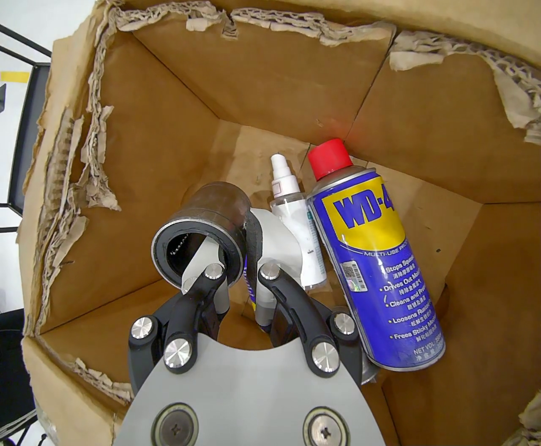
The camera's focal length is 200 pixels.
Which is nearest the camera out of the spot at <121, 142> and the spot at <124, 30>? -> spot at <124, 30>
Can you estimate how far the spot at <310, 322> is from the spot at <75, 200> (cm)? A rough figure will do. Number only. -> 15
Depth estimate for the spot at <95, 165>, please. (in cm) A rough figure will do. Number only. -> 13
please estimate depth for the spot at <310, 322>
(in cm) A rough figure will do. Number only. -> 7
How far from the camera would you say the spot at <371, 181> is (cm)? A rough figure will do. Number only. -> 15
